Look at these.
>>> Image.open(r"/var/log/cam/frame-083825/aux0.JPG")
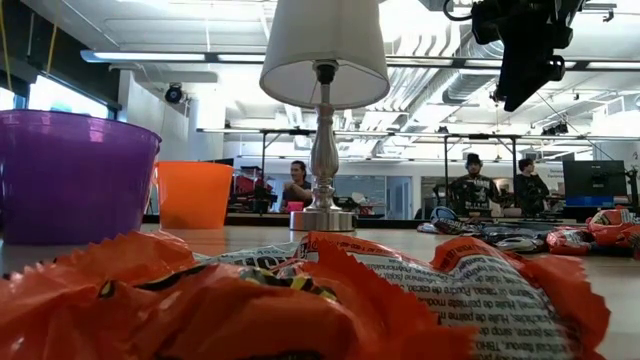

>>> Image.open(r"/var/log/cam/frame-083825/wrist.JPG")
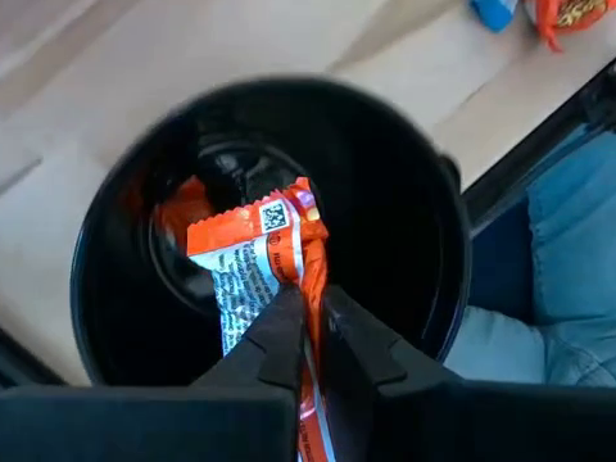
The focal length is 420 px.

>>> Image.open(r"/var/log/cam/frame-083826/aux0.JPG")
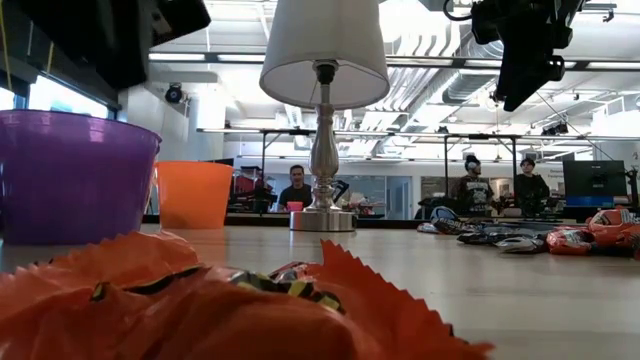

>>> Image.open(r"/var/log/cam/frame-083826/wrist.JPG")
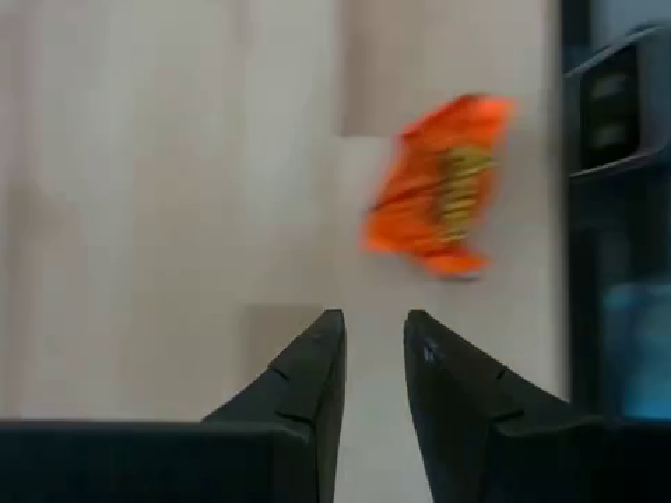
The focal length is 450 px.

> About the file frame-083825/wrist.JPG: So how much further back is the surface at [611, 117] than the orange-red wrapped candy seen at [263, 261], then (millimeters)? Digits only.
188
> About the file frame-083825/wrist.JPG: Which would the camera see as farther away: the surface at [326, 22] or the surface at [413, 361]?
surface at [326, 22]
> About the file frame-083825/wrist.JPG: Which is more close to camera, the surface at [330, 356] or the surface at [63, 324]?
surface at [330, 356]
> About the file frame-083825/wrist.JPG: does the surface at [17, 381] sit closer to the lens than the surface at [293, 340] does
no
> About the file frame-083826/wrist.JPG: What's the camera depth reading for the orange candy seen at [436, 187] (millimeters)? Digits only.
172
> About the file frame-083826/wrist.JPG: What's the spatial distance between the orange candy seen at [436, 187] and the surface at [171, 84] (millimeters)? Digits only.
116
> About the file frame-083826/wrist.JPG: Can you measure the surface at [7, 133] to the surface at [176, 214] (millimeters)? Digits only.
75
